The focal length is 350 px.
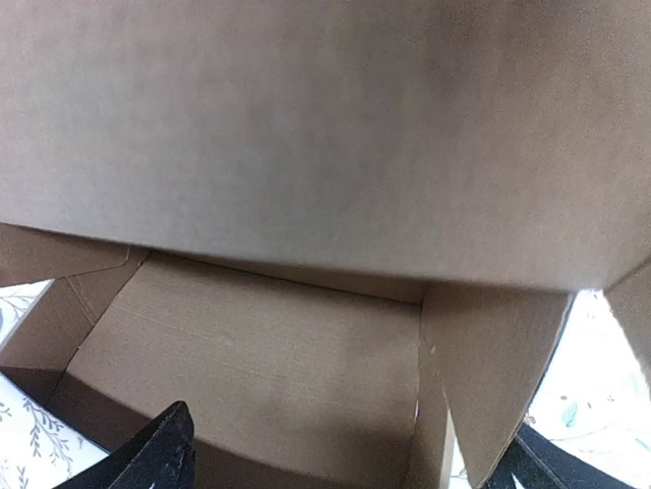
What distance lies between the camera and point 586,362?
10.08 inches

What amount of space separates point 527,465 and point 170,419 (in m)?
0.09

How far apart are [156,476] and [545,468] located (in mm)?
89

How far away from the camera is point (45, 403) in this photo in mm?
172

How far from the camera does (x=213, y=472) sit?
0.17 metres

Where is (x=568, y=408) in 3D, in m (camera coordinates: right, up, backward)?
(0.204, -0.140, -0.222)

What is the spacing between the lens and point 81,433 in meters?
0.17

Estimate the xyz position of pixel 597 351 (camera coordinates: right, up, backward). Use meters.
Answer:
(0.273, -0.111, -0.264)

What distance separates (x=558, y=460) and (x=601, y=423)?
0.27 meters

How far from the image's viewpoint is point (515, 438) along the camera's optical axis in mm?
69

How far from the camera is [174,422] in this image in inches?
3.06

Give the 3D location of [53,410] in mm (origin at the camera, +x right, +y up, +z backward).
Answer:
(-194, -119, -172)

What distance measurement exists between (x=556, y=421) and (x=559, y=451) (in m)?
0.23

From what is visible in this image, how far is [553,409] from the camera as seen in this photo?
22.2cm

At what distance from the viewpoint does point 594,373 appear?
0.25m

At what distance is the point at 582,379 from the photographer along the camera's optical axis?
0.793ft
